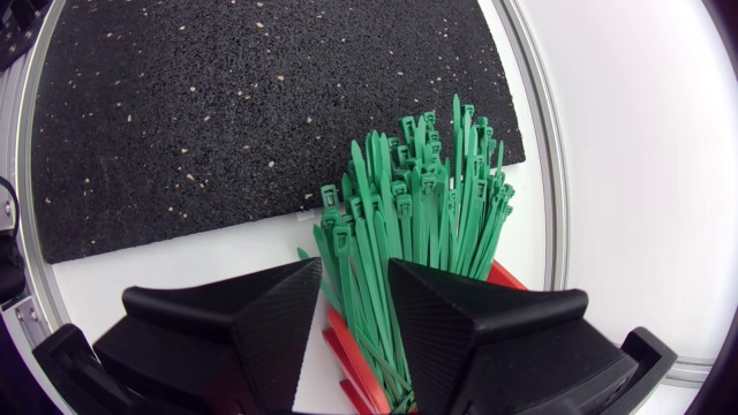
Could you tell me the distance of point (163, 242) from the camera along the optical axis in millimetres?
161

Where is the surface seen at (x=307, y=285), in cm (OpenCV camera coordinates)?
(-2.3, 4.0, 11.0)

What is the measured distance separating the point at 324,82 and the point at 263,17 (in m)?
0.09

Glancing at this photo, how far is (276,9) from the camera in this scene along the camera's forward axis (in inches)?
7.38

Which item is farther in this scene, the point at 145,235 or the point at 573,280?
the point at 573,280

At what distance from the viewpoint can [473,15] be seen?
11.52 inches

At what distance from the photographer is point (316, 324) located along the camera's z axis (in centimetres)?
21.6

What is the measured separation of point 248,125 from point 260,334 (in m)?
0.16

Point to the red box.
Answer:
(345, 360)

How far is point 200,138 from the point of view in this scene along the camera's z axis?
168mm

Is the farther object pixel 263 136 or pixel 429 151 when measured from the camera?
pixel 263 136

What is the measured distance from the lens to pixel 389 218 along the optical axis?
13.4 centimetres

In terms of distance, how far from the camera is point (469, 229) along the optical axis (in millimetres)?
169

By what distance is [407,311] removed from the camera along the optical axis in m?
0.10

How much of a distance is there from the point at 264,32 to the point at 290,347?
0.23m

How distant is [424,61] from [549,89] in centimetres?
27.3

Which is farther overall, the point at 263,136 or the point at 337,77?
the point at 337,77

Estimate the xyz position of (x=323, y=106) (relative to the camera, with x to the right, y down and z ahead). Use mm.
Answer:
(-29, -72, 207)
